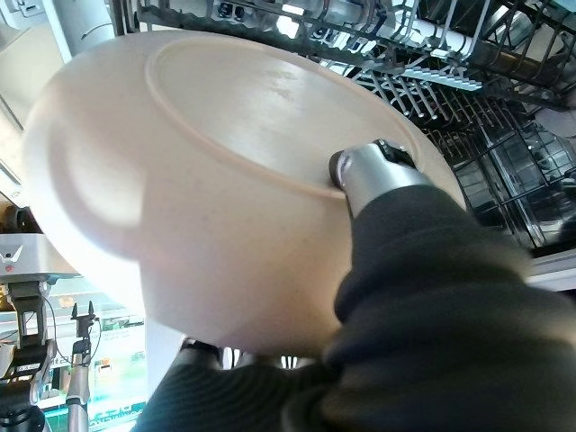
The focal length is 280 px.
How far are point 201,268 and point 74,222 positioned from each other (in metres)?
0.04

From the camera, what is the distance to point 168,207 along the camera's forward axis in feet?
0.26

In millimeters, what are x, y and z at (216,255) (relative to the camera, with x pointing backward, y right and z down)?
(-81, -20, 10)

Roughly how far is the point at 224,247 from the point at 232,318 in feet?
0.07

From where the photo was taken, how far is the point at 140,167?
81mm

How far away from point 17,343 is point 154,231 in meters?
1.85

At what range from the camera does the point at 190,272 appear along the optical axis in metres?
0.08

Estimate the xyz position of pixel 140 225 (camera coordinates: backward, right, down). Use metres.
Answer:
(-0.082, -0.043, 0.001)

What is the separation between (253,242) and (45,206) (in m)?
0.07

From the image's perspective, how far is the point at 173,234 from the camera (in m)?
0.08

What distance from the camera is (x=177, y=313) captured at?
3.30 inches

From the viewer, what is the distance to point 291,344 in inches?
3.42

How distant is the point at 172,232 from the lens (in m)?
0.08

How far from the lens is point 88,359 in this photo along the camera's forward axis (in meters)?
1.42

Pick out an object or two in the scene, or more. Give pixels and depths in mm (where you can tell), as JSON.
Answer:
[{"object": "cream plate", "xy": [207, 170], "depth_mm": 83}, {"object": "open dishwasher rack", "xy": [469, 99]}]
